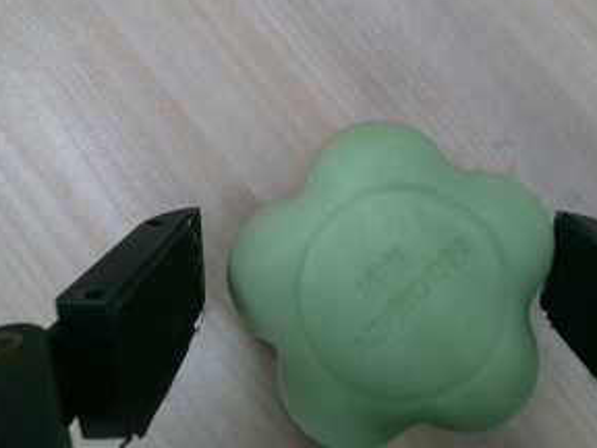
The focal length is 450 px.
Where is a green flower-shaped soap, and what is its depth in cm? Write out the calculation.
Pixel: (388, 266)
Opposite edges: (229, 284), (542, 284)
Span in the image = 542 - 229 = 313 px
Real span ≈ 6.0 cm
Depth = focal length × real span / span in the image = 450 × 6.0 / 313 = 8.6 cm
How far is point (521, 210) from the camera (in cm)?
8.6
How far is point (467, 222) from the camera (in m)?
0.083
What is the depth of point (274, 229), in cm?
8.5
